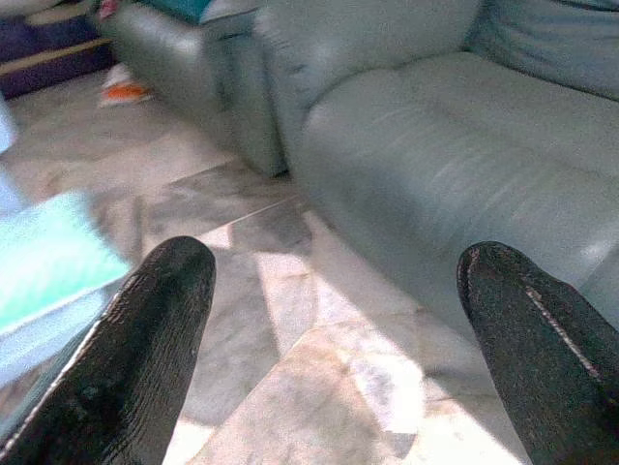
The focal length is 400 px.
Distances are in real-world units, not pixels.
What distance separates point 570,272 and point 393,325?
0.460 meters

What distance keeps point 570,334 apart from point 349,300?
890 millimetres

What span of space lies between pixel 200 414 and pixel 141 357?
2.751ft

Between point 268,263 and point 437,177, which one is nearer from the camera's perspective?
point 437,177

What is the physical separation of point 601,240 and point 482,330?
1.666 feet

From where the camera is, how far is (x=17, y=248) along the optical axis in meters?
0.657

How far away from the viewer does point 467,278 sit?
0.099 m

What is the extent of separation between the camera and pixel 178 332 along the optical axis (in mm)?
76

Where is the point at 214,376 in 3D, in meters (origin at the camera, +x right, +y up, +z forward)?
(-0.220, -0.306, 0.848)

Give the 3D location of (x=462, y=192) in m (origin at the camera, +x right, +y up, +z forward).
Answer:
(0.215, 0.061, 0.579)

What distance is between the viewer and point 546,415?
0.226ft

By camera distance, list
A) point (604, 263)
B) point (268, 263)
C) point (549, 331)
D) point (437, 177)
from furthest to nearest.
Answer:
1. point (268, 263)
2. point (437, 177)
3. point (604, 263)
4. point (549, 331)

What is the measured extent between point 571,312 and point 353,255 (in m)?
0.967

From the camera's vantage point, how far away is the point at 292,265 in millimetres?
1027

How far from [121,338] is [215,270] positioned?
4.3cm

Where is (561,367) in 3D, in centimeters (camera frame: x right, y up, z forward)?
(4.0, -2.2, 6.5)

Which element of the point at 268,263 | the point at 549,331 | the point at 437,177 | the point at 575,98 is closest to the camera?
the point at 549,331

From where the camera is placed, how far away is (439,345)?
33.68 inches

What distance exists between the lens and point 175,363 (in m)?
0.075

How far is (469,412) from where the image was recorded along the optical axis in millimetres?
761

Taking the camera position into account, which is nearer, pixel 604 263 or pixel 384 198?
pixel 604 263

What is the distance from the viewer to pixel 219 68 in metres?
1.006

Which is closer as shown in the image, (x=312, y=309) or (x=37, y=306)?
(x=37, y=306)
